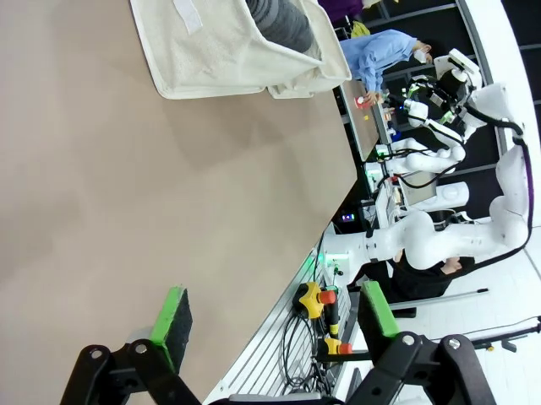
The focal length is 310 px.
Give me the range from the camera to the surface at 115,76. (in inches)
Approx. 10.6 in
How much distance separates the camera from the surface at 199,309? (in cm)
Approx. 32.3 cm
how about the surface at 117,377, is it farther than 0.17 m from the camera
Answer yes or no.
No
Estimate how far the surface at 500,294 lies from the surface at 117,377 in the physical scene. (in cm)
Approx. 349.1 cm
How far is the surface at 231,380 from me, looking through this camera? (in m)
Approx. 0.535 m
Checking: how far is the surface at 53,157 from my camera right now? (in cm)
Approx. 20.5 cm
